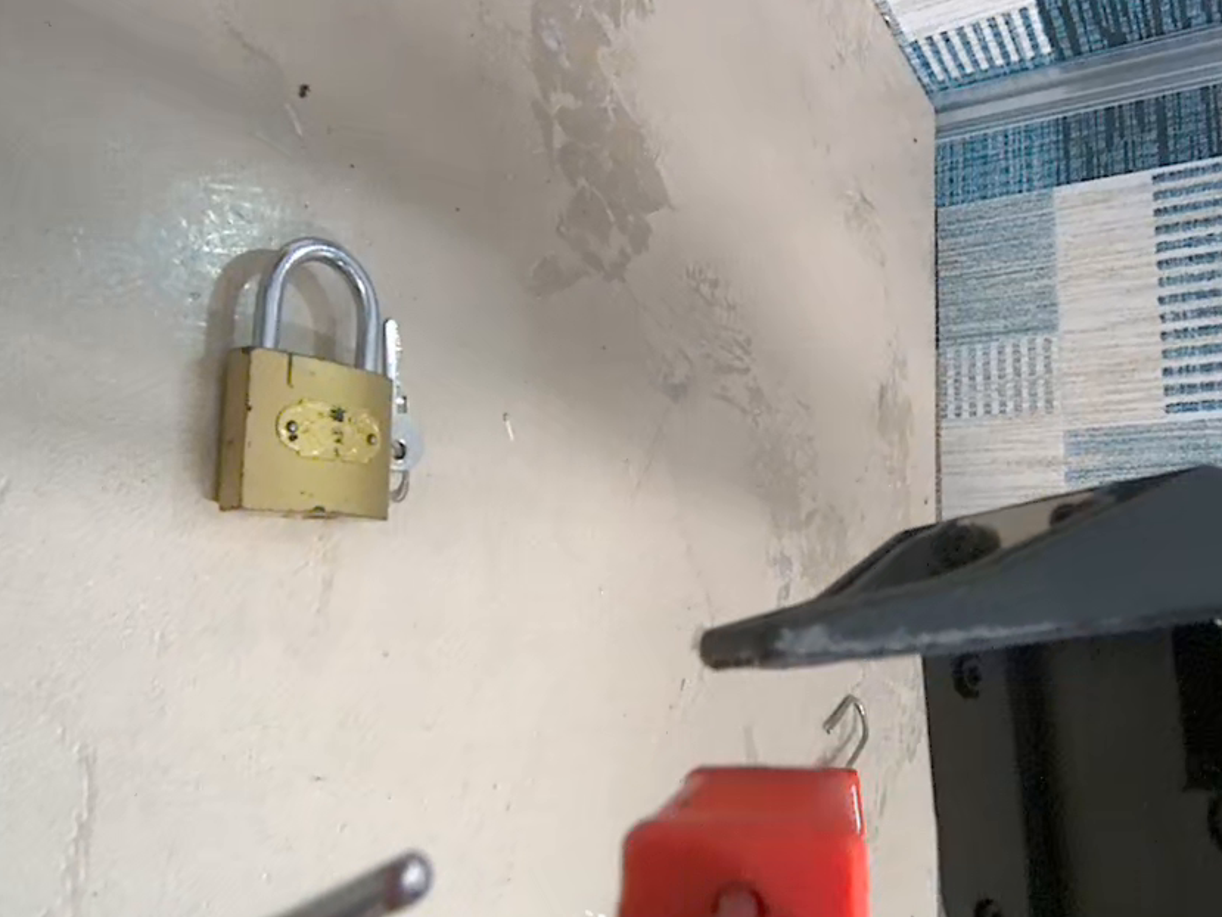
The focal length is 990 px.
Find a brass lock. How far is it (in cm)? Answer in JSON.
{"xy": [314, 419], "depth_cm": 26.4}
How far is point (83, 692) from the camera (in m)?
0.224
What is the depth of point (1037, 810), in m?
0.172
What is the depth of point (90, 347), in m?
0.229
